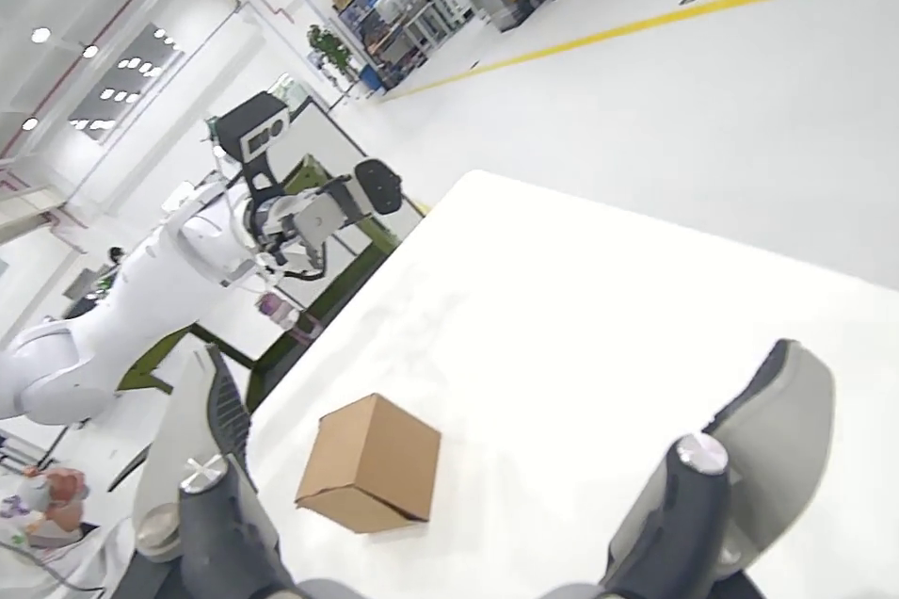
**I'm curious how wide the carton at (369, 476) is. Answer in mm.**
110 millimeters wide.

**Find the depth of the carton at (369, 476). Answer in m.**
Maybe 0.338 meters.

